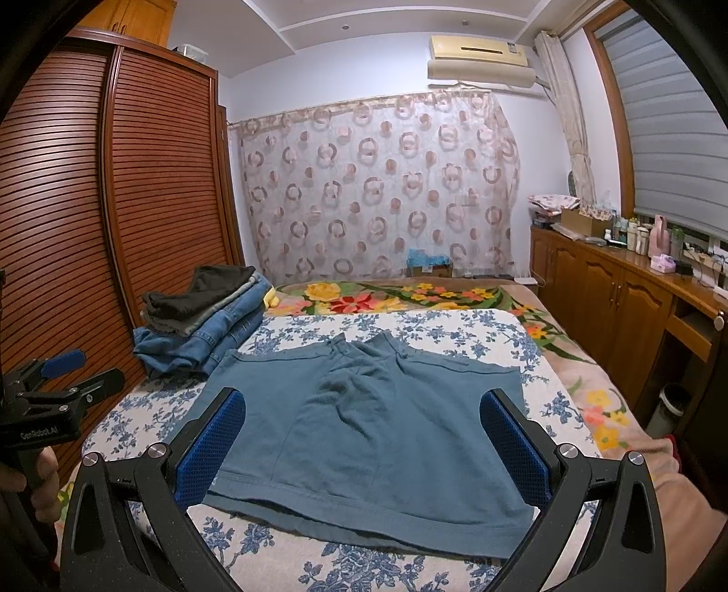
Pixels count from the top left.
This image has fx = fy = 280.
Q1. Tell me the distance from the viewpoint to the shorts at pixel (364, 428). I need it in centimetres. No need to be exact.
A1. about 28 cm

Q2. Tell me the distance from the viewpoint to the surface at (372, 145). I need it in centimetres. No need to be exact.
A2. about 188 cm

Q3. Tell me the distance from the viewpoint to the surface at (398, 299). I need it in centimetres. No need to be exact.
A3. about 135 cm

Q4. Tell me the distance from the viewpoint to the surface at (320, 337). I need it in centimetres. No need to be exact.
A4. about 52 cm

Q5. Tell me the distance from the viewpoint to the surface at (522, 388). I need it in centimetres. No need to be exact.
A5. about 32 cm

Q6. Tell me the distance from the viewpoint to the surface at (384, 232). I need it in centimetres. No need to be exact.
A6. about 213 cm

